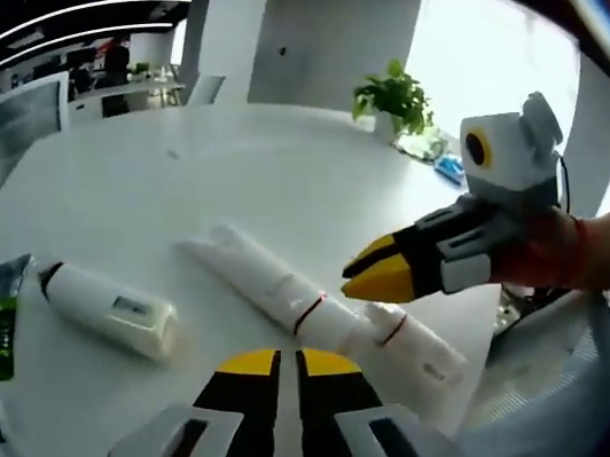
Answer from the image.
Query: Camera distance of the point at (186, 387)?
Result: 5.0 in
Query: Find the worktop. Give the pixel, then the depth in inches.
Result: (258, 172), 16.3 in
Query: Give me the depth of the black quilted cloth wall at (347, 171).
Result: No black quilted cloth wall in view, so I can't say.
